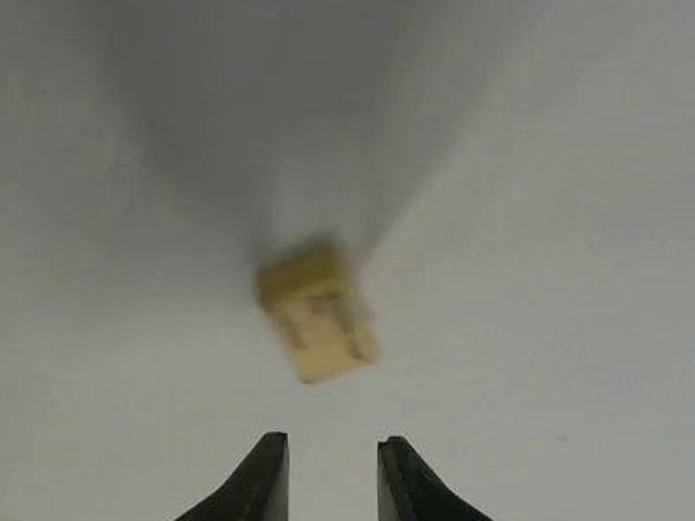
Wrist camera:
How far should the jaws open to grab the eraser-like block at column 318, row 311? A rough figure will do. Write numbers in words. Two centimetres
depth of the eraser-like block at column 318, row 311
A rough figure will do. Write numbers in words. Seventeen centimetres
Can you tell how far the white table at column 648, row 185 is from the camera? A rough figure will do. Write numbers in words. Seventeen centimetres
